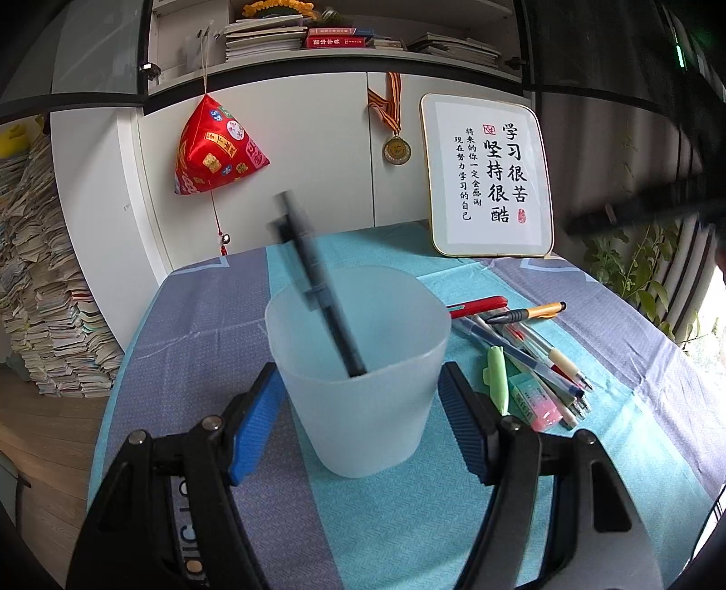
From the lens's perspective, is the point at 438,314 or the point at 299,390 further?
the point at 438,314

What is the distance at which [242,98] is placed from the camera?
1.381 feet

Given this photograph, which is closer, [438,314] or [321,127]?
[438,314]

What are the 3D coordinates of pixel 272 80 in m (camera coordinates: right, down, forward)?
(-0.190, -0.443, 0.420)

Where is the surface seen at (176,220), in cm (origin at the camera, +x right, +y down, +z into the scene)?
(-42.7, -17.2, 51.0)

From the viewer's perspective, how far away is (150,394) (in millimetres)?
173

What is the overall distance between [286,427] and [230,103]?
58.4cm

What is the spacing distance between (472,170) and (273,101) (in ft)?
1.381

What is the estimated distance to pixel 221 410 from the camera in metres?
0.170

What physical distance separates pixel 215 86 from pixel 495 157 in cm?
55.6

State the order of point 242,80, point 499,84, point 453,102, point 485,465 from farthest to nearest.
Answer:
point 499,84 > point 242,80 > point 453,102 > point 485,465

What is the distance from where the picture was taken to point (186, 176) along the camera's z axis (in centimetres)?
38.9

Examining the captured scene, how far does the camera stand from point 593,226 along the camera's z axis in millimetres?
122

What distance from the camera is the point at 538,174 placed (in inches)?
12.67

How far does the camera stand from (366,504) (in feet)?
0.390

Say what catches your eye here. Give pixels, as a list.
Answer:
- bench (454, 536)

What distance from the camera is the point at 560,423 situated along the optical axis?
0.467 ft

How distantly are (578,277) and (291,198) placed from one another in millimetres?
562
